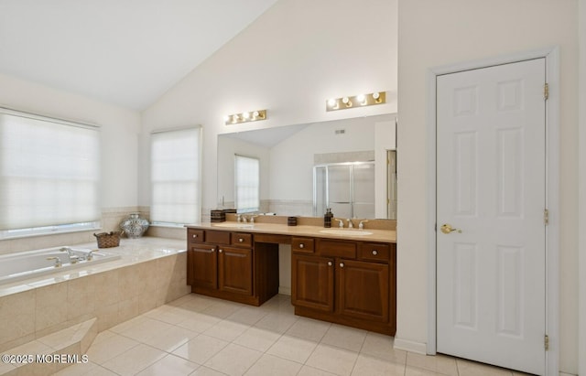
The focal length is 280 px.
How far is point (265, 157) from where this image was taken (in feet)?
11.6

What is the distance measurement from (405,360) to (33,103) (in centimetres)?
478

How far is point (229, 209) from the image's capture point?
378 centimetres

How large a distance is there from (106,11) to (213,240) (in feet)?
8.75

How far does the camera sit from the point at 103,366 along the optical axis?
200 cm

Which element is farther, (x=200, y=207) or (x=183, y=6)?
(x=200, y=207)

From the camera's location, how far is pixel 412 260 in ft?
7.22

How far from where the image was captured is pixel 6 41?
2797 mm

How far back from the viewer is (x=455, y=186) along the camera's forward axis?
6.90 feet

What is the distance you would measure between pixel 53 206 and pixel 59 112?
4.02 feet

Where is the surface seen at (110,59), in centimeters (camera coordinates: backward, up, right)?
(-346, 160, -229)

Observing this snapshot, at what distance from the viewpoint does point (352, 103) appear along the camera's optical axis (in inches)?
118

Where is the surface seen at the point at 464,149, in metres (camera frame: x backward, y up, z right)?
(-2.07, 0.29, 1.29)

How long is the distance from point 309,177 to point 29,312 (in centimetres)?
267

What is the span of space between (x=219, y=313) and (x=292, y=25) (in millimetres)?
3404

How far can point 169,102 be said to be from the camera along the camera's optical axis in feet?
14.3

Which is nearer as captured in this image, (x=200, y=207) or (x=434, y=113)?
(x=434, y=113)

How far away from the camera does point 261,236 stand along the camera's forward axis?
9.57 feet

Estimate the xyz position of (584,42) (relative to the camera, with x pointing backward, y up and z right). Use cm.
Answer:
(-174, 91, 183)

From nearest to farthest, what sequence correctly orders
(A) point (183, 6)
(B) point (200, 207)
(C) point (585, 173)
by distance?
(C) point (585, 173)
(A) point (183, 6)
(B) point (200, 207)

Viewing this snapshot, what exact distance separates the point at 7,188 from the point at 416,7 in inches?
178

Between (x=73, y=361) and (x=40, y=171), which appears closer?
(x=73, y=361)

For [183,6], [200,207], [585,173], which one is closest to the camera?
[585,173]
